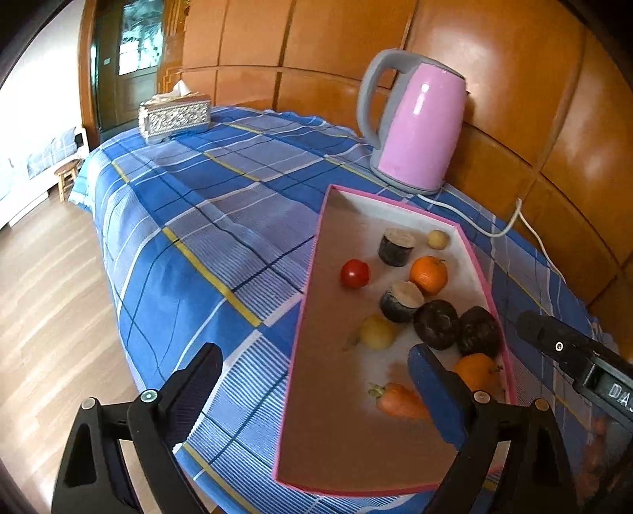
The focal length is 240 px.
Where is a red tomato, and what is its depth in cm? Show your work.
Position in the image: (355, 272)
Edge pixels: (340, 273), (369, 273)
Apparent span = 369 − 340 = 29 px
True span ≈ 2.5 cm
Distance from the camera = focal length × true span ÷ apparent span = 240 × 2.5 ÷ 29 = 20.7 cm
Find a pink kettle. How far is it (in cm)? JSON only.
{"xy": [414, 143], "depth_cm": 31.8}
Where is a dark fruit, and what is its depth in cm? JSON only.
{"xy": [436, 320], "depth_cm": 17.6}
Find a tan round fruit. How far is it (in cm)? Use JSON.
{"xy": [438, 240], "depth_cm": 26.5}
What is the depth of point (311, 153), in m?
0.418
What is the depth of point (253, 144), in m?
0.422
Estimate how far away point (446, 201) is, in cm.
38.9
